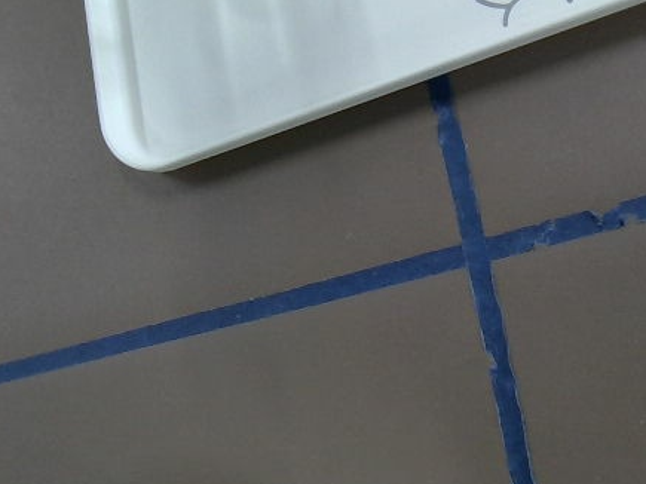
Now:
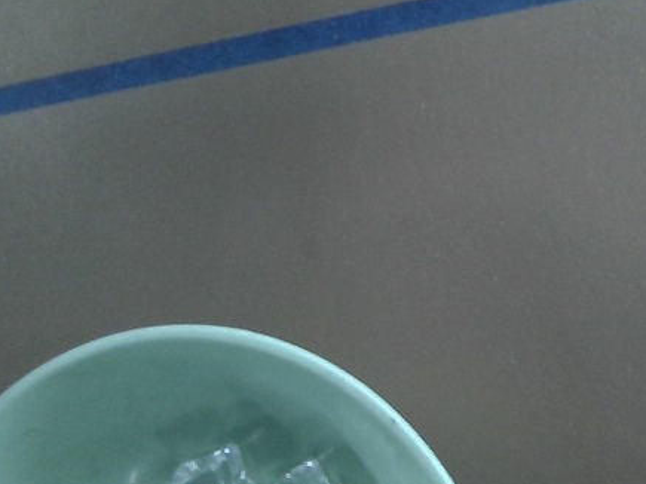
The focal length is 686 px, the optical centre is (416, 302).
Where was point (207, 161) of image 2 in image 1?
[51, 430]
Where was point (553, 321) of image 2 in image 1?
out of view
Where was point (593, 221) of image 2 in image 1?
[251, 470]
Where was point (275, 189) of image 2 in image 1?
[86, 448]
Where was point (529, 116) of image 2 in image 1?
[216, 403]
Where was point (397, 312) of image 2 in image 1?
out of view
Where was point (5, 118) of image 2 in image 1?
out of view
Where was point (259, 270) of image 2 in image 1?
out of view
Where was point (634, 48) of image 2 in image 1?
[269, 358]
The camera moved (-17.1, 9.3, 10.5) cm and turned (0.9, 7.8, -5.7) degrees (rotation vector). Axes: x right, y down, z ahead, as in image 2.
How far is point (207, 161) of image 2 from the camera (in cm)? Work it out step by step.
Same point in image 1: (51, 430)
Lens distortion: small
With the camera's turn undone = (51, 430) rotated by (-0.9, -7.8, 5.7) degrees = (-93, 408)
Shift in x = -93 - 207 = -300 px
Pixels from centre = -93 - 416 = -509 px
Depth = (focal length * move right - pixels from centre * move ahead) / shift = (686 * (-17.1) - (-509) * 10.5) / (-300) = (-11730.6 - (-5344.5)) / (-300) = -6386.1 / (-300) = 21.3 cm
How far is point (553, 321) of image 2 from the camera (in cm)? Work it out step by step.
Same point in image 1: out of view, so can't triangulate
Estimated depth ≈ 18.7 cm
